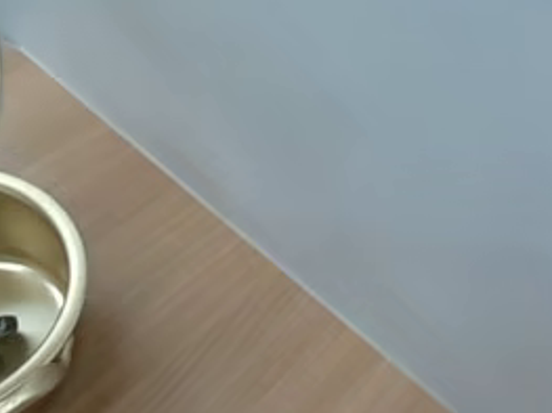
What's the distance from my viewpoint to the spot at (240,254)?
The depth is 54.7 cm.
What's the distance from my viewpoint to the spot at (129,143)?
The depth is 60.8 cm.
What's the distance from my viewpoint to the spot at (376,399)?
The depth is 48.1 cm.
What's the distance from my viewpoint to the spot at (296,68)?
The depth is 38.2 cm.
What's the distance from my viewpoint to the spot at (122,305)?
The depth is 52.6 cm.
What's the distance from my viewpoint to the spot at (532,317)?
The depth is 35.5 cm.
